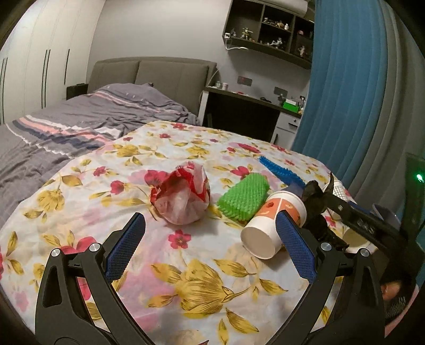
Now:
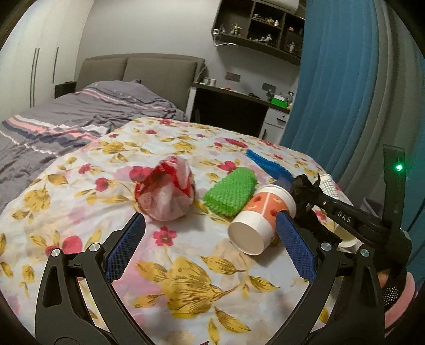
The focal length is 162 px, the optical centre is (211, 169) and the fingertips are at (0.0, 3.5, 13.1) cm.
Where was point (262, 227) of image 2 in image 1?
[274, 232]
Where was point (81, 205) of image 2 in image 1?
[96, 207]
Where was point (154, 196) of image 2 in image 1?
[170, 200]
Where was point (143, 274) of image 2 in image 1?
[158, 275]
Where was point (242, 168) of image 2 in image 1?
[254, 174]
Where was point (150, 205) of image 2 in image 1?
[166, 209]
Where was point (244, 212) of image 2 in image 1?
[257, 217]
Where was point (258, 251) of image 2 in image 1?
[269, 255]
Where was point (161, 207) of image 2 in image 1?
[177, 212]
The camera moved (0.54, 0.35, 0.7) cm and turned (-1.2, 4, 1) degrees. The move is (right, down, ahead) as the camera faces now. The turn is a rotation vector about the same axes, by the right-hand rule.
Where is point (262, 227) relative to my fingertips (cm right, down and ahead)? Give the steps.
In image 1: (274, 232)
Lens distortion: too large to triangulate
Depth by eye ≈ 16.4 cm
Right of the camera ≈ 5.6 cm
Down from the camera ≈ 6.4 cm
From the fingertips = (right, down, depth) − fingertips = (5.6, 6.4, 16.4) − (0.0, 3.5, 13.1) = (5.6, 2.9, 3.3) cm
Between the fingers? no
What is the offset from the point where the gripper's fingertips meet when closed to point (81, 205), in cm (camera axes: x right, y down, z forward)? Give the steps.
In image 1: (96, 207)
Lens distortion: too large to triangulate
Depth by eye ≈ 17.4 cm
Right of the camera ≈ -18.8 cm
Down from the camera ≈ 5.3 cm
From the fingertips = (right, down, depth) − fingertips = (-18.8, 5.3, 17.4) − (0.0, 3.5, 13.1) = (-18.8, 1.8, 4.3) cm
Between the fingers? no
